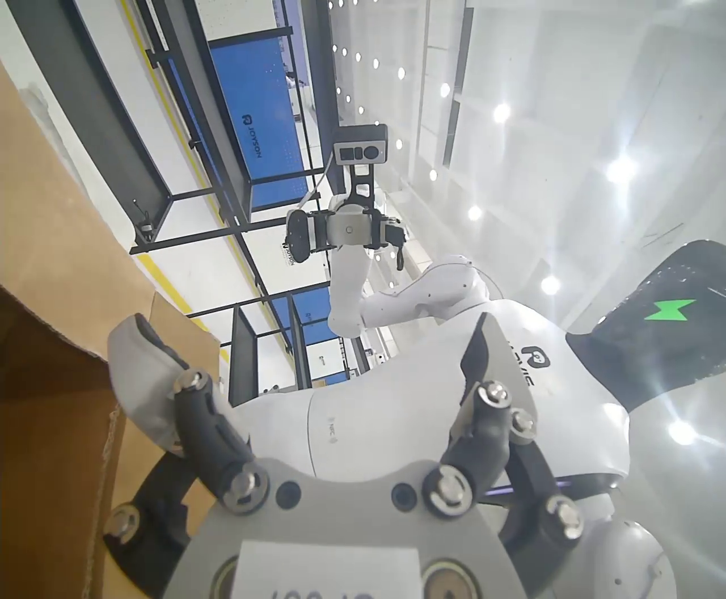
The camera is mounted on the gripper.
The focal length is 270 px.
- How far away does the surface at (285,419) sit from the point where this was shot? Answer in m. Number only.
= 0.4
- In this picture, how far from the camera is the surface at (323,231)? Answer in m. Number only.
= 0.3
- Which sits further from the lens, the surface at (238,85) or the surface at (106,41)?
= surface at (238,85)
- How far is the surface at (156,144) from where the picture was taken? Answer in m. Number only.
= 2.1
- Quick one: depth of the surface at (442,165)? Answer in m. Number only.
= 5.1
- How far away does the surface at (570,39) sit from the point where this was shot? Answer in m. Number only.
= 2.7
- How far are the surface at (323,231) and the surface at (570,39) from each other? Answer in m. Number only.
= 4.5
